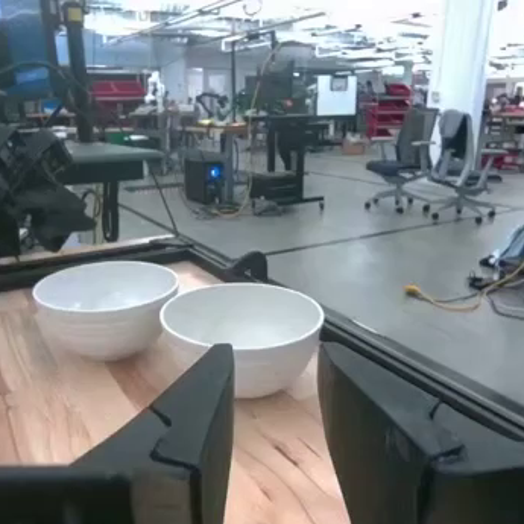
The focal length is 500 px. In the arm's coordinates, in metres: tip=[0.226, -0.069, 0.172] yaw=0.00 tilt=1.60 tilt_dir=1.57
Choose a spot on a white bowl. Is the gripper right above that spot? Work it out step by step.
White bowl: at (262, 318)
Spot straight below the gripper: below the image
Gap right in the image ~ 0.028 m
Gap up in the image ~ 0.375 m
Image right, in the arm's axes = (cos(yaw), sin(yaw)) = (cos(0.00), sin(0.00)) = (1.000, 0.000)
Image up, in the arm's axes = (-sin(yaw), cos(yaw)) = (0.000, 1.000)
Move = gap right * image right + gap up * image up = 0.028 * (1.000, 0.000) + 0.375 * (0.000, 1.000) = (0.028, 0.375) m
Goal = tip + move = (0.226, -0.069) + (0.028, 0.375) = (0.254, 0.306) m
Distance to move = sqrt(0.028**2 + 0.375**2) = 0.376 m
Lined up (within 0.02 m)? 0.376 >= 0.02, so no
